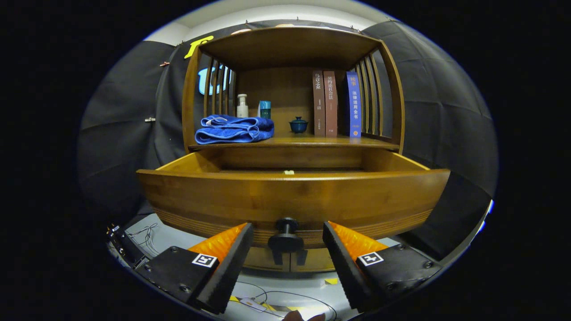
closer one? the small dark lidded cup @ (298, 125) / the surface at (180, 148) the small dark lidded cup @ (298, 125)
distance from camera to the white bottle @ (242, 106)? 47.0cm
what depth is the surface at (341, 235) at 10.9cm
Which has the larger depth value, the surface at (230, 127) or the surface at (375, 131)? the surface at (375, 131)
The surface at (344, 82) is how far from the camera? 42.4cm
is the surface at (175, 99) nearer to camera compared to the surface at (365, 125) nope
